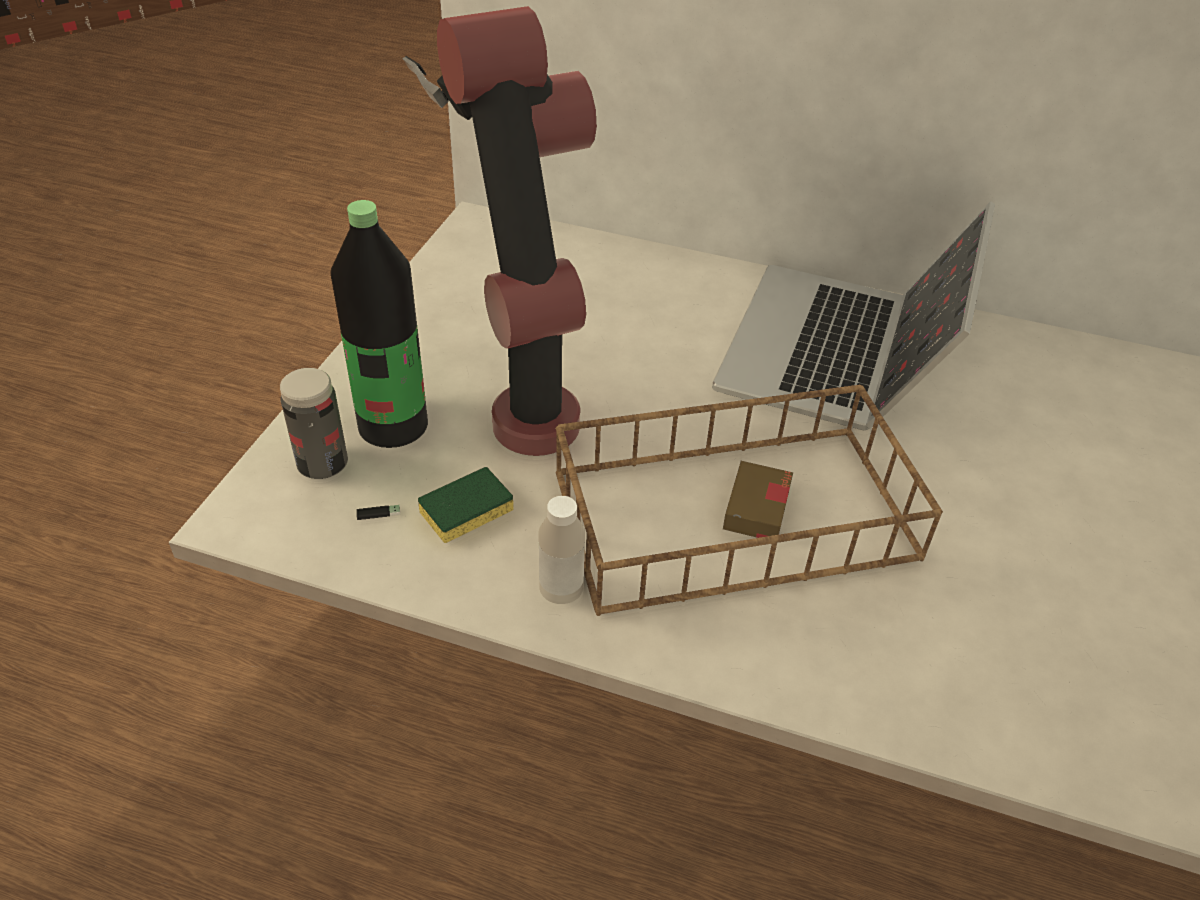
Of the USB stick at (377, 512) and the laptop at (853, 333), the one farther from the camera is the laptop.
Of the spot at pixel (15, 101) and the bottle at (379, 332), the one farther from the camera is the spot at pixel (15, 101).
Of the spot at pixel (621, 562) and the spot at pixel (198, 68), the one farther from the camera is the spot at pixel (198, 68).
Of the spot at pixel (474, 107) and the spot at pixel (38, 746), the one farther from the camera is the spot at pixel (38, 746).
